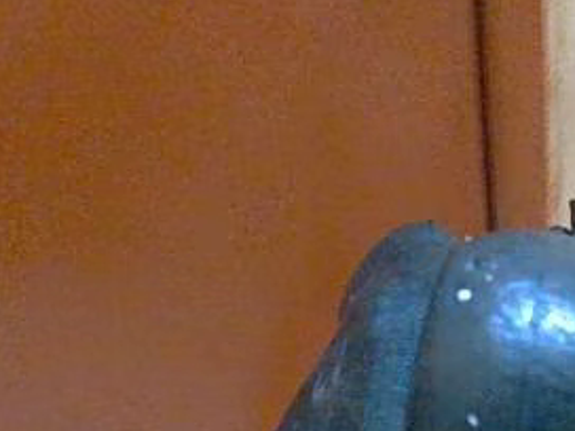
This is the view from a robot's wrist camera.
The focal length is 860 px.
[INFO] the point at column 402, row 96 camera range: 50.9 cm
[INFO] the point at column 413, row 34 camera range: 48.8 cm
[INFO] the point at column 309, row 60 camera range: 51.3 cm
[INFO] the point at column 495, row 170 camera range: 51.3 cm
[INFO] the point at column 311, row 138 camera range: 54.0 cm
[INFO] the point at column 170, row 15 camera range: 52.0 cm
